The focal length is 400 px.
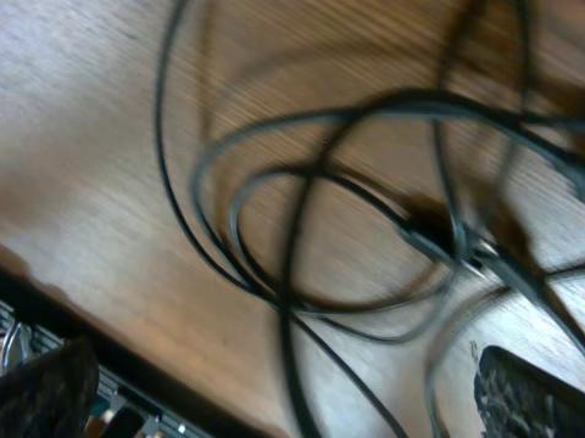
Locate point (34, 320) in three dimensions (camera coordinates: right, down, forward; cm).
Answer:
(-20.8, 8.2, 31.6)

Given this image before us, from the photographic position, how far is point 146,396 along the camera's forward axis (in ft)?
1.056

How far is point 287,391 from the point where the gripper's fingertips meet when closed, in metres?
0.185

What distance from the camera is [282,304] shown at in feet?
0.699

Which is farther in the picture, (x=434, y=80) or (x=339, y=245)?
(x=339, y=245)

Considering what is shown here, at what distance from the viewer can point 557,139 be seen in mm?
119

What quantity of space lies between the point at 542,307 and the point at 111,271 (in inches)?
9.60

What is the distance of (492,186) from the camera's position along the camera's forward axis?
0.134m

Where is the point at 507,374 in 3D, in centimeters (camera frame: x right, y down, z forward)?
(4.5, 3.3, 8.3)

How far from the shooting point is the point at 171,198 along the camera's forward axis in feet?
0.656

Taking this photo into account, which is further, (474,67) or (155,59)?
(155,59)

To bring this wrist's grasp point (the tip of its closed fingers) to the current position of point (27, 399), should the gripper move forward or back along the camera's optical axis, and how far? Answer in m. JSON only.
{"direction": "back", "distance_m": 0.025}

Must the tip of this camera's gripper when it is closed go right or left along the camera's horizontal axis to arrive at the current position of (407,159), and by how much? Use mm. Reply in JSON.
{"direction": "right", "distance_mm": 42}

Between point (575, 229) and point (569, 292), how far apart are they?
28 mm

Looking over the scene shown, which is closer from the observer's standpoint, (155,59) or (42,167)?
(155,59)

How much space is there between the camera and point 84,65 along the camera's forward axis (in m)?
0.173

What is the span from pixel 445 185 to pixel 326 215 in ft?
0.164

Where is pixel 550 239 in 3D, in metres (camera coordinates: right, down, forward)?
(0.089, 0.007, 0.137)

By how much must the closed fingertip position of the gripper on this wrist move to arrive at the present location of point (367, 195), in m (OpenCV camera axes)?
(0.030, -0.044, 0.060)

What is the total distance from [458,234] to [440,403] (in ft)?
0.366

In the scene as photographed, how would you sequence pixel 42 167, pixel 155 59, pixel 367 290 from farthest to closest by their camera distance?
pixel 42 167
pixel 367 290
pixel 155 59

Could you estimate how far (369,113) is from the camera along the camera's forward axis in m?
0.136

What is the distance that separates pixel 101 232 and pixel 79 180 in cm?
3.7

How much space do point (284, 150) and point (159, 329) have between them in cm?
18.7

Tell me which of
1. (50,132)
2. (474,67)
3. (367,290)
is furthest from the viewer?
(50,132)

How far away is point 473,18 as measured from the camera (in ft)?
0.361

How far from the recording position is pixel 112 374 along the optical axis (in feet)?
1.056
